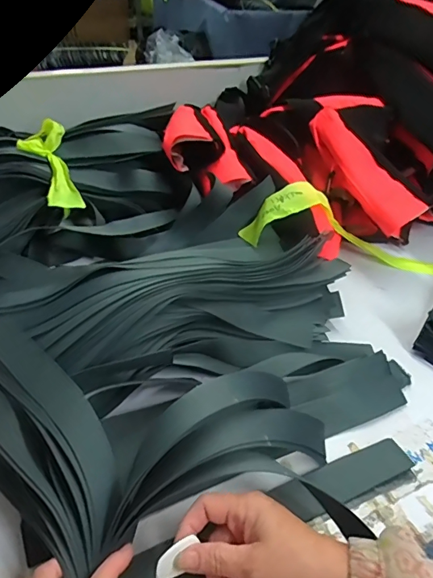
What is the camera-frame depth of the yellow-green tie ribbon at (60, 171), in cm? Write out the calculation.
Edges: (41, 125), (85, 208)
Physical size parallel to the image plane ≈ 13.9 cm
Apparent size = sqrt((85 - 41)^2 + (208 - 125)^2) = 94 px
Focal length ≈ 440 px
Depth = focal length * physical size / apparent size = 440 * 13.9 / 94 = 65.1 cm
